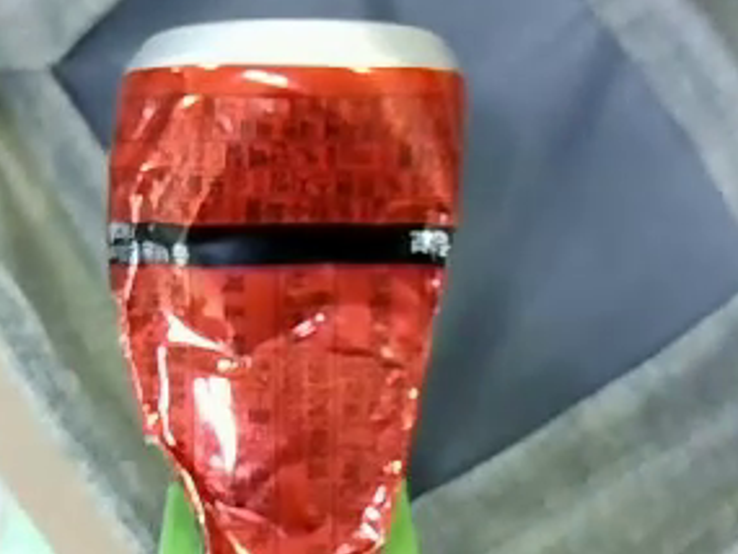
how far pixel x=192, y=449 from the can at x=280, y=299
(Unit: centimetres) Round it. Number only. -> 2
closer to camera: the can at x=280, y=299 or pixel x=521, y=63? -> can at x=280, y=299
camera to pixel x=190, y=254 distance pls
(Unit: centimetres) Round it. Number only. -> 12
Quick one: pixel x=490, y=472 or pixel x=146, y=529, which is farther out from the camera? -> pixel x=490, y=472
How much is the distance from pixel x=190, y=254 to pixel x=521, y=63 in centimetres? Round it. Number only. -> 20
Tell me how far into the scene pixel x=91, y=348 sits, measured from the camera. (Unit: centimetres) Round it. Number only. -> 30
